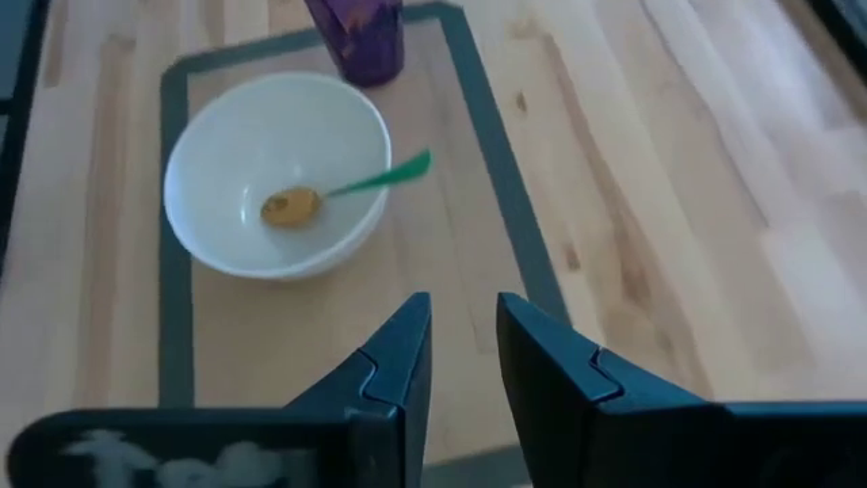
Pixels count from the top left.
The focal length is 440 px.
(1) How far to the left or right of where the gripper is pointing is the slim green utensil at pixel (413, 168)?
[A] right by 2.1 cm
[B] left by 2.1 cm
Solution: B
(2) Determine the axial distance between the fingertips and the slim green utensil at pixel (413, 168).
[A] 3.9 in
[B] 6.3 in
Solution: B
